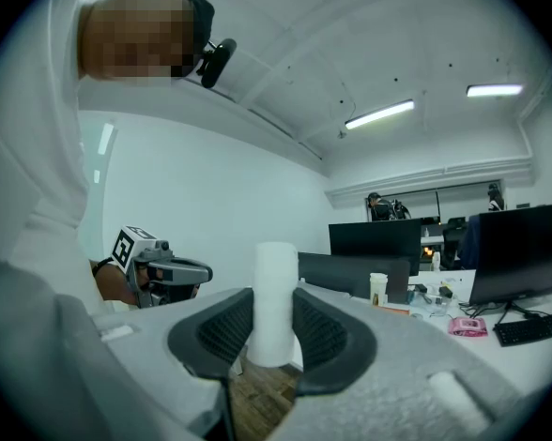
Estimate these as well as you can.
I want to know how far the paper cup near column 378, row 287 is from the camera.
The paper cup near column 378, row 287 sits about 1.9ft away.
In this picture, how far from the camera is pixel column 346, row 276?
The depth is 2.7ft.
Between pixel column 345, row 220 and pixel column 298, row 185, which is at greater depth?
Farther: pixel column 345, row 220
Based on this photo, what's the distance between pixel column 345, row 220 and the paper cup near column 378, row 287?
approx 11.4ft
